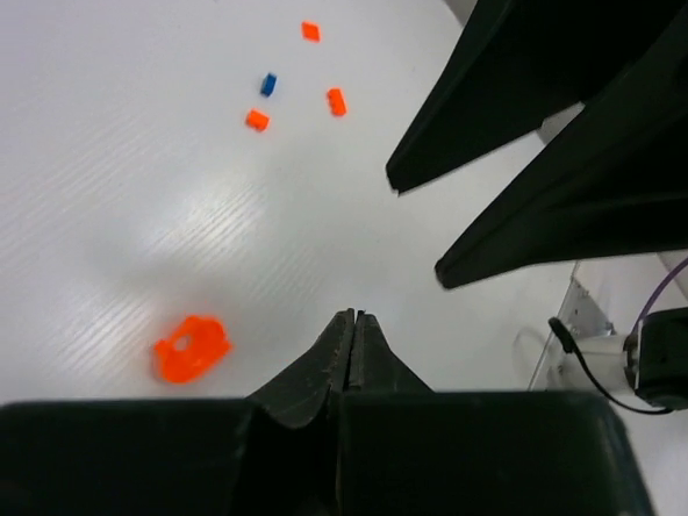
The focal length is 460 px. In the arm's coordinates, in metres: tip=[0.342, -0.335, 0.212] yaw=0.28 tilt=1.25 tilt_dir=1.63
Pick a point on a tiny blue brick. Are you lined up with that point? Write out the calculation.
Tiny blue brick: at (267, 88)
Going straight down, the gripper lands at: (207, 371)
Error right in the picture ~ 0.022 m
Error up in the picture ~ 0.230 m
Picture right, in the arm's axes = (cos(yaw), sin(yaw)) = (cos(0.28), sin(0.28)) = (0.961, 0.276)
Picture up, in the arm's axes = (-sin(yaw), cos(yaw)) = (-0.276, 0.961)
Move = error right * picture right + error up * picture up = 0.022 * (0.961, 0.276) + 0.230 * (-0.276, 0.961) = (-0.042, 0.227) m
Goal = tip + move = (0.342, -0.335) + (-0.042, 0.227) = (0.300, -0.108) m
Length of the move = sqrt((-0.042)**2 + 0.227**2) = 0.231 m
Lined up (within 0.02 m)? 0.231 >= 0.02, so no
